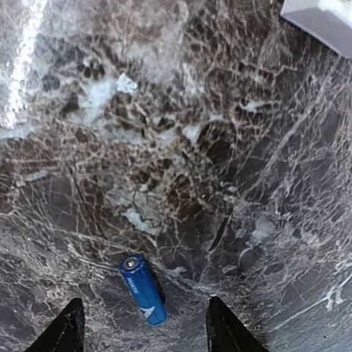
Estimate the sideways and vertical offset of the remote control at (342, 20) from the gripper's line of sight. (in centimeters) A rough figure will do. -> right: 5 cm, up: 10 cm
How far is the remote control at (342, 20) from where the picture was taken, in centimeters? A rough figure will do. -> 4 cm
